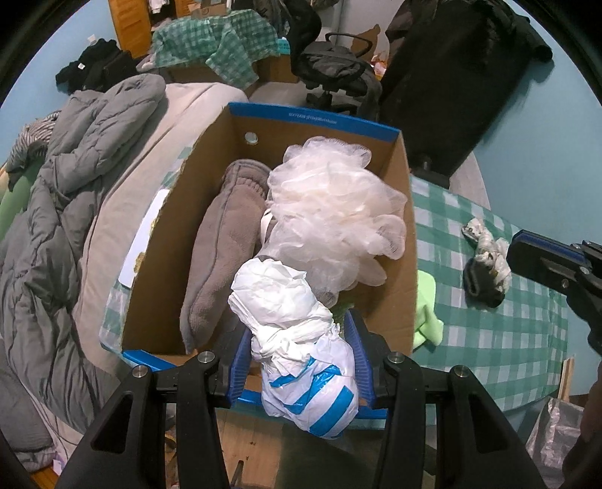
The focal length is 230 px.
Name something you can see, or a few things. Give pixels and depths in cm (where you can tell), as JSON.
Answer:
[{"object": "light green cloth", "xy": [424, 308], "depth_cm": 23.7}, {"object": "grey plush slipper", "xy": [225, 244], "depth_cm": 19.9}, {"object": "cardboard box", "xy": [410, 276], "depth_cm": 18.1}, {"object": "white mesh sponge", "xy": [331, 210]}, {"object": "knotted white bag", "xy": [301, 339], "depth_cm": 9.0}, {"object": "green checked cloth", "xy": [488, 331], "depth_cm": 26.5}]

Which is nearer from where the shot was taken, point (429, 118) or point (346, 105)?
point (429, 118)

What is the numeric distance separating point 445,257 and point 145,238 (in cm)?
44.7

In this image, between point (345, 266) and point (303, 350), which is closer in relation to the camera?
point (303, 350)

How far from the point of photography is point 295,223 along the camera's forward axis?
18.2 cm

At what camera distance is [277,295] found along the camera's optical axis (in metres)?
0.095

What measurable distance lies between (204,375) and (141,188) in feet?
2.532

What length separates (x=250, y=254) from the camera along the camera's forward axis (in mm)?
214

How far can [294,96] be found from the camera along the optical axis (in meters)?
1.514

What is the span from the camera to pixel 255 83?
151.5cm

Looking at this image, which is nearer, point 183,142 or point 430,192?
point 430,192

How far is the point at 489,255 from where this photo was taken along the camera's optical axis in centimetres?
27.6

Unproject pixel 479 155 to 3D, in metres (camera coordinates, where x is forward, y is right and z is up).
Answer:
(0.804, 0.883, 0.485)

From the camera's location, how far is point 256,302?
0.305ft

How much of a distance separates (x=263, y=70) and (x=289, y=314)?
212.0 centimetres

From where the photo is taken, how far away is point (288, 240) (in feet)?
0.597

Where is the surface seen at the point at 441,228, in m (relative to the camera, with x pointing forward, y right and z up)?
(0.325, 0.231, 0.041)

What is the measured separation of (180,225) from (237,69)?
140.3 cm
